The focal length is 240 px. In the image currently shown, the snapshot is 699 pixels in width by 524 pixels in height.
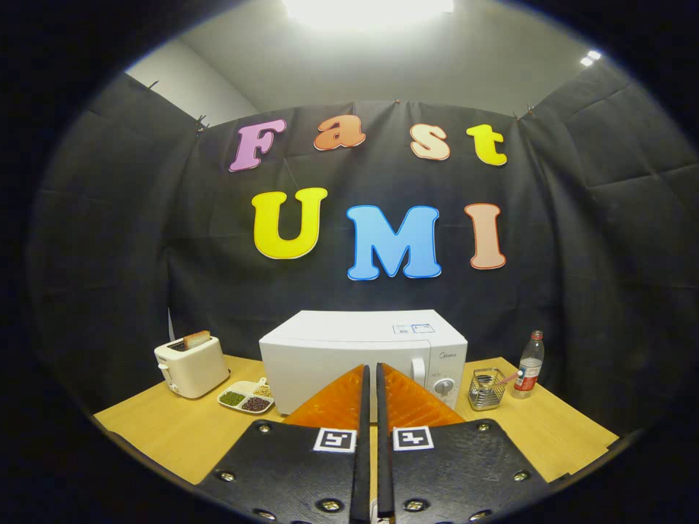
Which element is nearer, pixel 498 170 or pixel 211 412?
pixel 211 412

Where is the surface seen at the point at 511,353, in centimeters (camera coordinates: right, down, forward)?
(62.7, 41.1, 71.0)

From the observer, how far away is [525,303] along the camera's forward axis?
718 millimetres

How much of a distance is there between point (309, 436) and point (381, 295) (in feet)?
2.547

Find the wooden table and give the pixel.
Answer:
(172, 429)

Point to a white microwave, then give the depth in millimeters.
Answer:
(354, 356), 383 millimeters

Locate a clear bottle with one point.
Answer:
(529, 364)

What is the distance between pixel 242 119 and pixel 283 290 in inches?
41.35

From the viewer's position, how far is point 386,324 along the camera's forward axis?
499 mm

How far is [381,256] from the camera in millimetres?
834

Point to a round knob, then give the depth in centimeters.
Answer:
[443,386], 35.9 centimeters

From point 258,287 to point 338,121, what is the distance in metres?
0.891

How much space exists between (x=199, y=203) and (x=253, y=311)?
0.603m

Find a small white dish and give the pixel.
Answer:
(245,397)

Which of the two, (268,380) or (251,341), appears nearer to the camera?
(268,380)

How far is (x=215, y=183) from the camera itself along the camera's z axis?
910 millimetres

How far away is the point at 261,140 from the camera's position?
0.932m

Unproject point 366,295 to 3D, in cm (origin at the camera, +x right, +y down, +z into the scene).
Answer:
(5.9, 13.6, 82.9)

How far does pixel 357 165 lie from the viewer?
88.1cm

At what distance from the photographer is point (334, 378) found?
1.287 ft

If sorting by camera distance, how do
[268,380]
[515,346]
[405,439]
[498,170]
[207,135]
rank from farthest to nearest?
[207,135] → [498,170] → [515,346] → [268,380] → [405,439]

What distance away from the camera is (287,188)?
895mm

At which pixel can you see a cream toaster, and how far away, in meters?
[191, 365], 0.448 meters
